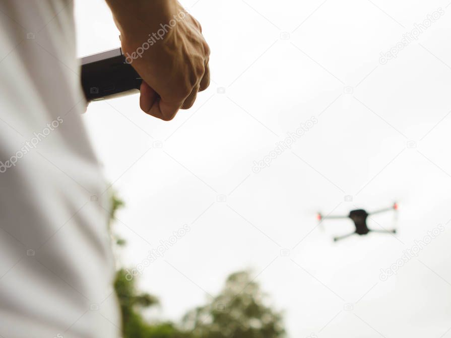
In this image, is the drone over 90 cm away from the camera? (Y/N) Y
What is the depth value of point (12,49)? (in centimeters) Approximately 20.6 cm.
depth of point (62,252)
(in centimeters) Somewhere near 20.8 cm.
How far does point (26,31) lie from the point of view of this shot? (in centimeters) About 21.5 cm from the camera.
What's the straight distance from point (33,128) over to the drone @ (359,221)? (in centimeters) I'd say 192.5 cm.
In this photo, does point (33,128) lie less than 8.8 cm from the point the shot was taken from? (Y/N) N
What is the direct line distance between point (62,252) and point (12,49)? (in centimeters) roughly 7.5 cm
